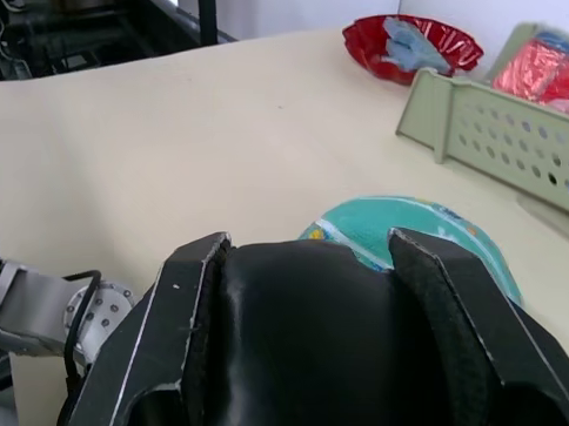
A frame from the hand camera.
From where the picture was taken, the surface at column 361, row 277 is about 3in away.
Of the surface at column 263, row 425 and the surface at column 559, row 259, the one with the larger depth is the surface at column 559, row 259.
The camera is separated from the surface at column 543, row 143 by 20in.
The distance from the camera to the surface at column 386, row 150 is 24in.
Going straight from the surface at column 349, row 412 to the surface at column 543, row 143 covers 21in.
